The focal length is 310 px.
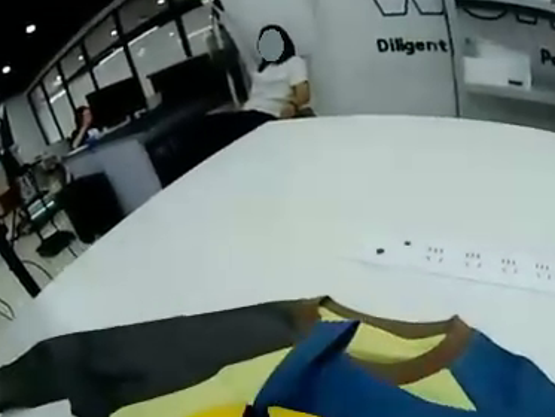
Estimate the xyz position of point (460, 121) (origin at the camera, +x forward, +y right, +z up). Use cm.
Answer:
(69.3, 46.9, 24.1)

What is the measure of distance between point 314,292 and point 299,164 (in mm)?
344

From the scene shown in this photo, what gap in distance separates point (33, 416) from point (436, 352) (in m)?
0.39

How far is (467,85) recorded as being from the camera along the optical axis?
4.680 ft

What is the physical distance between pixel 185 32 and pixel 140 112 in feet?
4.10

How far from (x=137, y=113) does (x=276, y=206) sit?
2.70 m

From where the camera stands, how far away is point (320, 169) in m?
0.56

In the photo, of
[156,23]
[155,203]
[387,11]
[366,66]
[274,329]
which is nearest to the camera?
[274,329]

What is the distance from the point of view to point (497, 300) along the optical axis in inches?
8.88

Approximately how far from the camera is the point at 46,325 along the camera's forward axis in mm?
327

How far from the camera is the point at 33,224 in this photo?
2792mm

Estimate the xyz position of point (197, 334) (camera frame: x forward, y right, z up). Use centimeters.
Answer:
(26.7, -7.4, -11.5)

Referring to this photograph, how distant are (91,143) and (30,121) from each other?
453.2cm

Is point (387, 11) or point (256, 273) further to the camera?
point (387, 11)

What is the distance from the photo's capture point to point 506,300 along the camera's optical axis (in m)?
0.22

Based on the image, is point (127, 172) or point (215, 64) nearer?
point (127, 172)

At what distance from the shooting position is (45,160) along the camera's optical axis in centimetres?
362.6

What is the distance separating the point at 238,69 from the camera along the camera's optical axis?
2.24 m

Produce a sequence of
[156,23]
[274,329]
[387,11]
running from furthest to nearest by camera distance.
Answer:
[156,23], [387,11], [274,329]

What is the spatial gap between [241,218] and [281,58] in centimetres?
179.8

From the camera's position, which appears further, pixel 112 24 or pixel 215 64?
pixel 112 24

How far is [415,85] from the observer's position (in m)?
2.10

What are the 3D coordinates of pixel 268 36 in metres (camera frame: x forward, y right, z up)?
(1.931, -0.036, 1.189)
